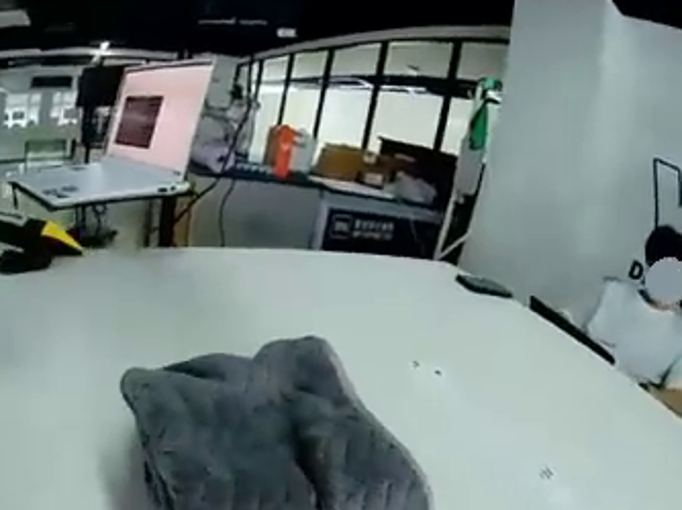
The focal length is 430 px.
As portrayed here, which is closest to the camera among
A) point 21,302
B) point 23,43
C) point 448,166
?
point 21,302

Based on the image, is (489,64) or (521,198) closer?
(521,198)

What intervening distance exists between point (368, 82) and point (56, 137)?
14.096ft

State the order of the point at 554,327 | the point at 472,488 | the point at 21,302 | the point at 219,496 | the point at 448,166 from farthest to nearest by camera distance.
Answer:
the point at 448,166 > the point at 554,327 > the point at 21,302 > the point at 472,488 > the point at 219,496

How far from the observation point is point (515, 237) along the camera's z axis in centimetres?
274.5

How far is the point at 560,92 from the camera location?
2.531 m

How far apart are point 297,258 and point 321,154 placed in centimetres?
233.5

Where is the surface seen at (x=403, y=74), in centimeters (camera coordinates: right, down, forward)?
(71.3, -192.6, 423.6)

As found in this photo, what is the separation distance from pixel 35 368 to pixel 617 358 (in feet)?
5.228

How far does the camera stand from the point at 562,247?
249.5 centimetres

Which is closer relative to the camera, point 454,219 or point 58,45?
point 454,219

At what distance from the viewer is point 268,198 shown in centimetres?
220.5

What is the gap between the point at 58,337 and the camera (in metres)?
0.405

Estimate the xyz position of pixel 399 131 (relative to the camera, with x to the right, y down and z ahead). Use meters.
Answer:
(0.626, -1.288, 4.298)

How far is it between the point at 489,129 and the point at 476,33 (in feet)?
4.862

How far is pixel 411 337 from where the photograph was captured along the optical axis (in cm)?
63.8

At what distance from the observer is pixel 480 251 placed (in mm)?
2881

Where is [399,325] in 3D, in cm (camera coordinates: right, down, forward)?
(9.3, 10.8, 66.8)

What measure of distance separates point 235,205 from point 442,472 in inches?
76.04

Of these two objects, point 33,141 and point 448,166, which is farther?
point 33,141

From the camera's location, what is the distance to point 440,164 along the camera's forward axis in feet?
11.330

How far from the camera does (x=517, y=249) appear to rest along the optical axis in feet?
8.920

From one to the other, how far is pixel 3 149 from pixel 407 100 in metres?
5.358
